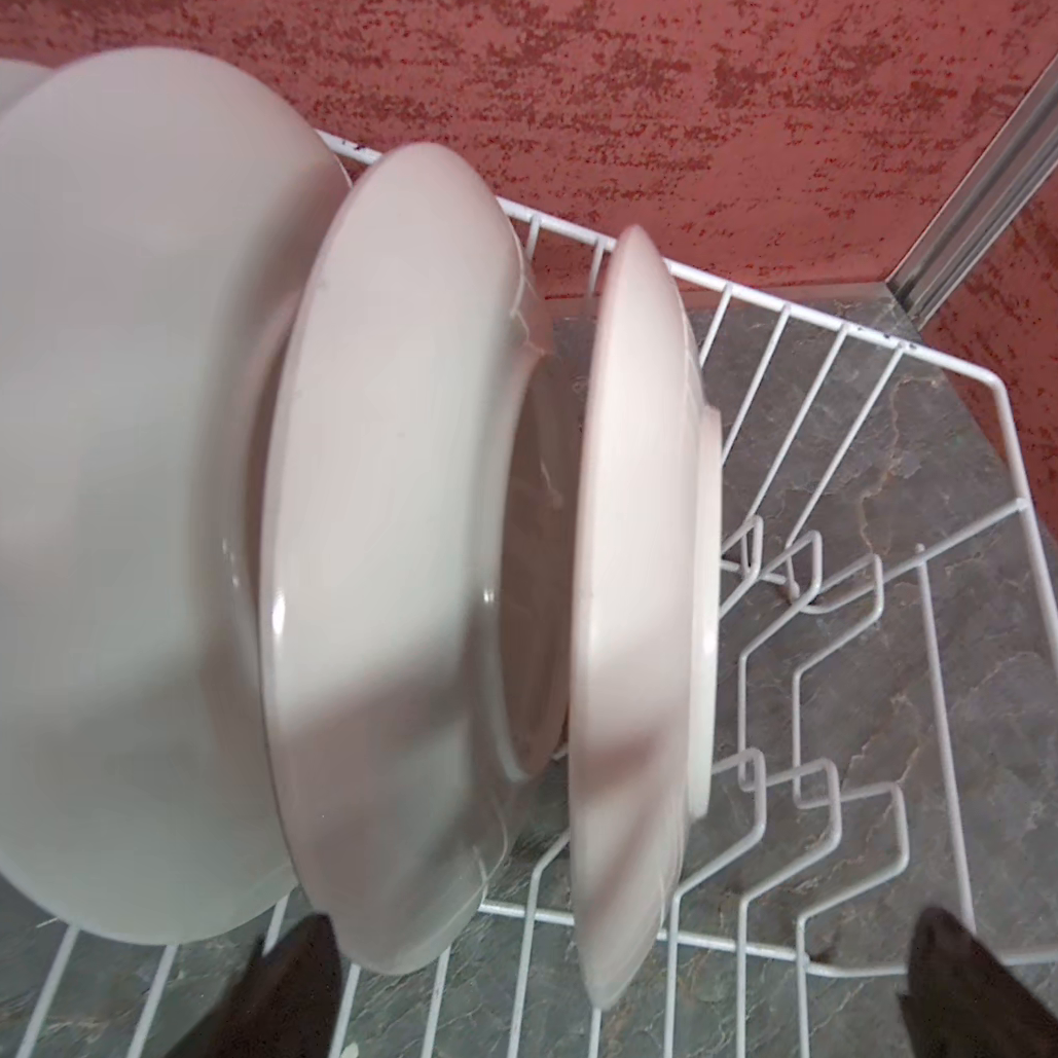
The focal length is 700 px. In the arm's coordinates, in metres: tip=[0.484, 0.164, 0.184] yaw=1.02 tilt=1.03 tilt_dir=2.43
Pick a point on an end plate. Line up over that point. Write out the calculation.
End plate: at (644, 603)
Spot straight below the gripper: (483, 989)
Gap right in the image ≈ 0.008 m
Gap up in the image ≈ 0.054 m
Image right, in the arm's axes = (cos(yaw), sin(yaw)) = (cos(1.02), sin(1.02)) = (0.523, 0.852)
Image up, in the arm's axes = (-sin(yaw), cos(yaw)) = (-0.852, 0.523)
Move = gap right · image right + gap up · image up = 0.008 · (0.523, 0.852) + 0.054 · (-0.852, 0.523) = (-0.042, 0.035) m
New position = tip + move = (0.484, 0.164) + (-0.042, 0.035) = (0.442, 0.199) m
Distance to move = √((-0.042)² + 0.035²) = 0.055 m
Lined up to begin with (within 0.02 m)? 0.055 ≥ 0.02, so no
